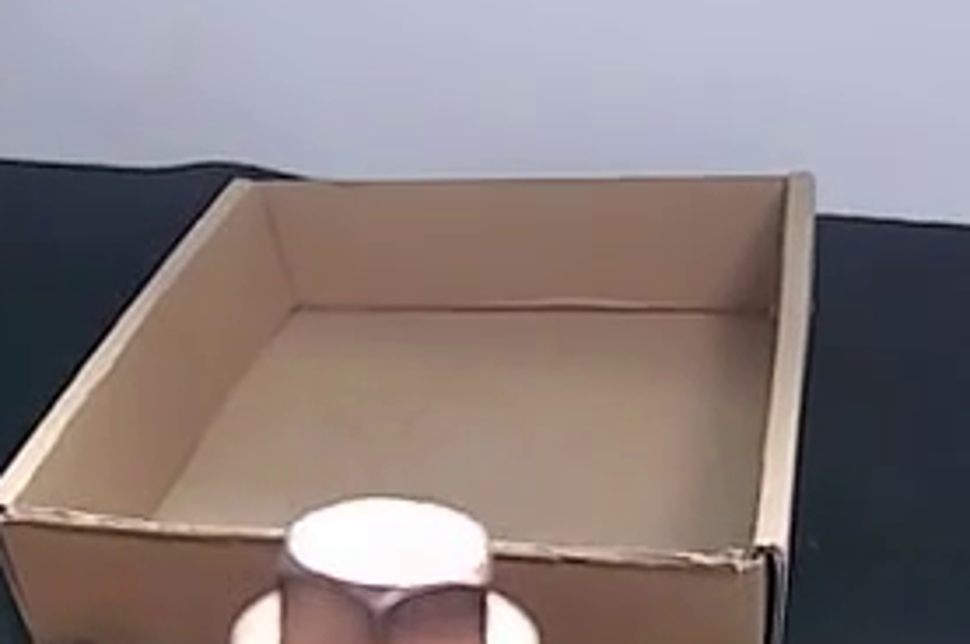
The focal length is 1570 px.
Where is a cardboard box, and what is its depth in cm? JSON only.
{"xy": [569, 362], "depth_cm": 40.8}
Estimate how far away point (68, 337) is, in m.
0.45
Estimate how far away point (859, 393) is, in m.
0.39
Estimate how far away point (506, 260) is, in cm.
42.4
